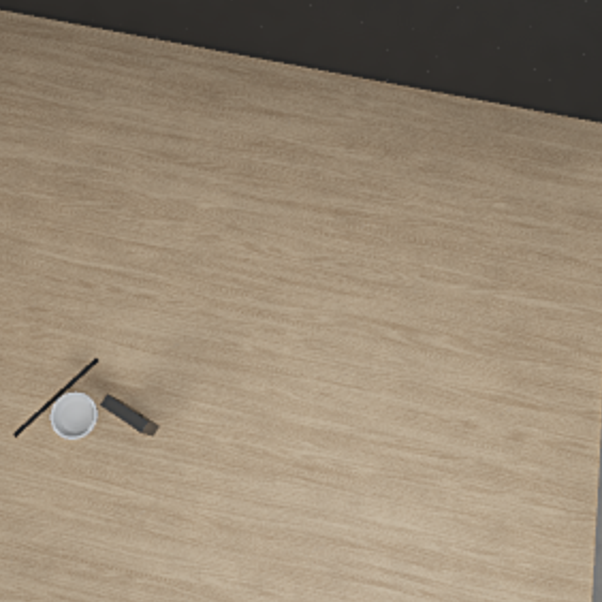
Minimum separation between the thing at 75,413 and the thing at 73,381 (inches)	0.5 in
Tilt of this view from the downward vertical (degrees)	15°
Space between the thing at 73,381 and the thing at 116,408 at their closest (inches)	3.2 in
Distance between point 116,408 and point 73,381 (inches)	7.2 in
